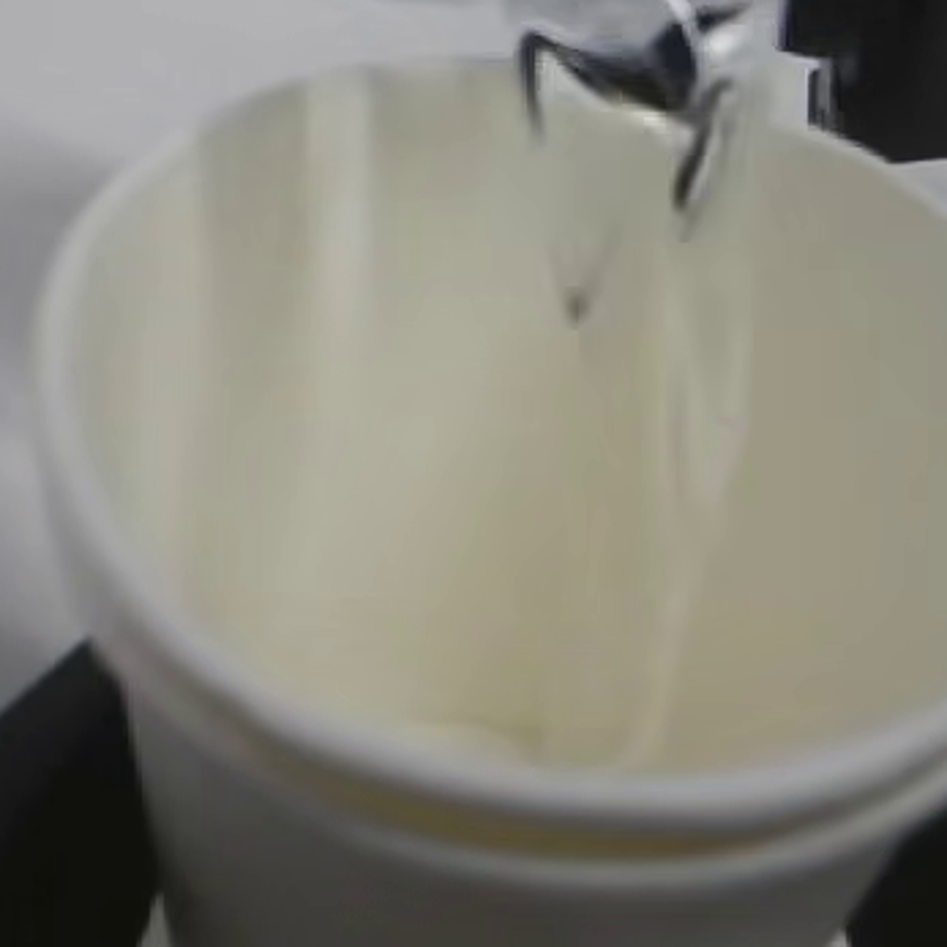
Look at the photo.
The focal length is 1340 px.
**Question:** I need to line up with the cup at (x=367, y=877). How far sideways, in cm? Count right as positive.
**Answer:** -0.8

